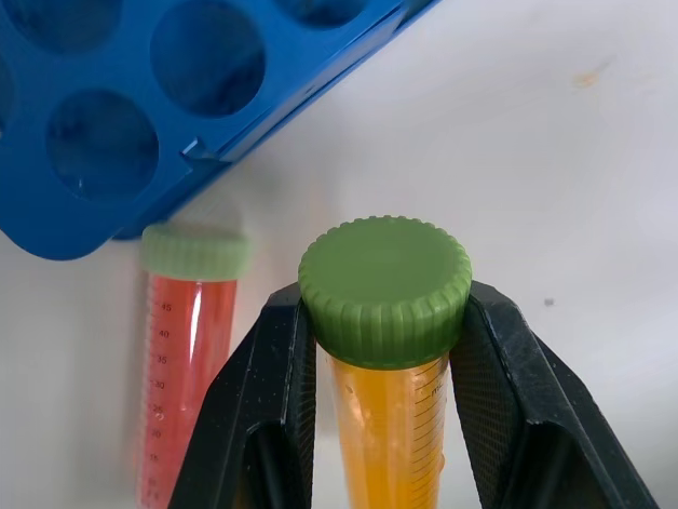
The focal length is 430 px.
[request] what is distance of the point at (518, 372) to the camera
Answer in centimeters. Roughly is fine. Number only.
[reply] 6
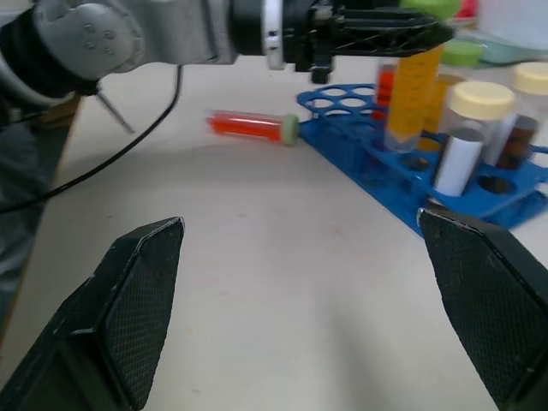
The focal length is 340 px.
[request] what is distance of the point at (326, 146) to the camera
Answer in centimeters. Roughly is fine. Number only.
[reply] 35
